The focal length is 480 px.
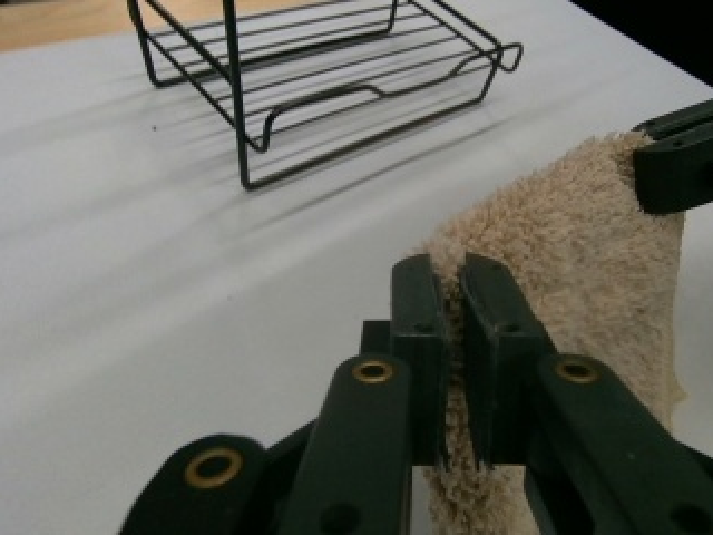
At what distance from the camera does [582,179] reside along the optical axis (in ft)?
0.48

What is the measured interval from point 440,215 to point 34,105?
9.15 inches

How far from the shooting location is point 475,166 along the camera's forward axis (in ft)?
1.00

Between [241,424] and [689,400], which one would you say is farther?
[689,400]

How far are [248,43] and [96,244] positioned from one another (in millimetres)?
200

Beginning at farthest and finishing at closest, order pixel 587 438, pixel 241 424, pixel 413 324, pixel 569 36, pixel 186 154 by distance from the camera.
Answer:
pixel 569 36 → pixel 186 154 → pixel 241 424 → pixel 413 324 → pixel 587 438

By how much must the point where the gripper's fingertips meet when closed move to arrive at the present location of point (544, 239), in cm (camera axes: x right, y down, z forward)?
(3.1, -1.4, 1.6)

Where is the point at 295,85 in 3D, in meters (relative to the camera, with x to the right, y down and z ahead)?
(-0.041, -0.123, 0.329)

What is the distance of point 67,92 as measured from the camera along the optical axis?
0.29m

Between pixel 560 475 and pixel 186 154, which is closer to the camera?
pixel 560 475

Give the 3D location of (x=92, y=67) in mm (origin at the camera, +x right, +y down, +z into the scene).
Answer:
(-161, -123, 308)

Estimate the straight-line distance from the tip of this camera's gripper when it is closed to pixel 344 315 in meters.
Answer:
0.11

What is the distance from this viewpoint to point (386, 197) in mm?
274

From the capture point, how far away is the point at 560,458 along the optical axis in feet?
0.20

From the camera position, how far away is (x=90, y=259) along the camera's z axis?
22.2 centimetres

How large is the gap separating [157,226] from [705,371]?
0.28 meters

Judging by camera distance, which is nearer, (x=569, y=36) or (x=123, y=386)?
(x=123, y=386)

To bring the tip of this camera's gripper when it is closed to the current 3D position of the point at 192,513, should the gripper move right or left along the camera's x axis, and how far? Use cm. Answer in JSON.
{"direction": "left", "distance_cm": 3.7}

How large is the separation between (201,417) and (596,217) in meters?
0.15

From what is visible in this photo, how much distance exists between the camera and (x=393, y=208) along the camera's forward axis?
10.61 inches

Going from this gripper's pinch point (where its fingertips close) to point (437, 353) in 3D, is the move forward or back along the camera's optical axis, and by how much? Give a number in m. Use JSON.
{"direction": "back", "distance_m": 0.035}

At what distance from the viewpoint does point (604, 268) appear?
5.78 inches

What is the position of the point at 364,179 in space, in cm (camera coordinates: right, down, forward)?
(0.5, -5.1, 28.1)

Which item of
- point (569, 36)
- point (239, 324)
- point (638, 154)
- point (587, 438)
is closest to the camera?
point (587, 438)

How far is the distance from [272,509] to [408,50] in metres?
0.39

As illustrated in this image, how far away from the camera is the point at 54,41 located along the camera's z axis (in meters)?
0.35

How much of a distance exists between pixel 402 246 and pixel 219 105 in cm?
13.4
